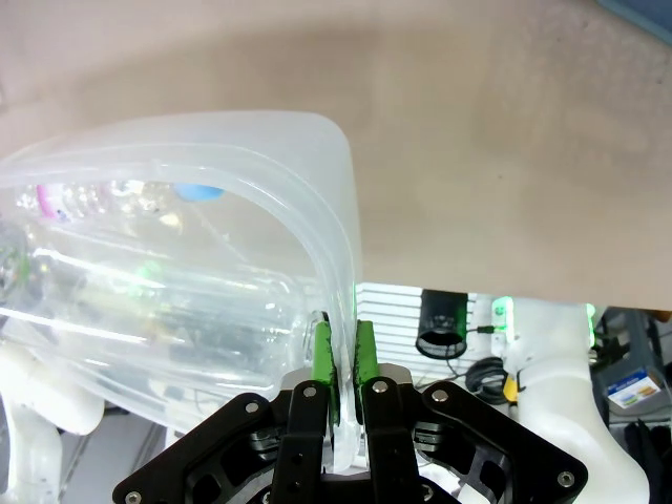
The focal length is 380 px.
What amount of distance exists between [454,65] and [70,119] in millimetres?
416

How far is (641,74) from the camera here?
7.75 inches

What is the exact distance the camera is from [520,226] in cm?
32.7

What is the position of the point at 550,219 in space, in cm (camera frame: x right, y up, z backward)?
(19.8, 3.7, -31.2)

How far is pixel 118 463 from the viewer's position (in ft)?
8.264

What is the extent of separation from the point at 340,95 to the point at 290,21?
72 mm

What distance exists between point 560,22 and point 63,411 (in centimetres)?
80.1

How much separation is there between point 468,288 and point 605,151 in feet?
0.670

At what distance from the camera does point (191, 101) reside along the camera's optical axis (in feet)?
1.028

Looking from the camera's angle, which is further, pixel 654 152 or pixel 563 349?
pixel 563 349

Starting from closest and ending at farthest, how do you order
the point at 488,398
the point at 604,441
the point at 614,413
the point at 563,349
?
1. the point at 604,441
2. the point at 563,349
3. the point at 488,398
4. the point at 614,413

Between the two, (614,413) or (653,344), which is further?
(614,413)

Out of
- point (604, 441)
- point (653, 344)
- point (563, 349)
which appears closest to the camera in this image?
point (604, 441)

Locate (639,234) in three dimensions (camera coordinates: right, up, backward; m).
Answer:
(0.300, 0.025, -0.291)

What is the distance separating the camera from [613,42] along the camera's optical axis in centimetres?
19.1

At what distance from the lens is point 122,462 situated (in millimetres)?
2529

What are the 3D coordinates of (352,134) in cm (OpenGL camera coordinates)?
(1.3, 10.4, -30.6)

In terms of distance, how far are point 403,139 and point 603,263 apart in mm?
244

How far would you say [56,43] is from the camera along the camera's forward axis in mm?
281

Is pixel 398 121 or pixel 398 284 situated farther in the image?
pixel 398 284

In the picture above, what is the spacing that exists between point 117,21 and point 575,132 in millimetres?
413

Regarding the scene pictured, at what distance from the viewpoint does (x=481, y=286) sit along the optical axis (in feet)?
1.281

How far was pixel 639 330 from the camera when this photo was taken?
1297mm
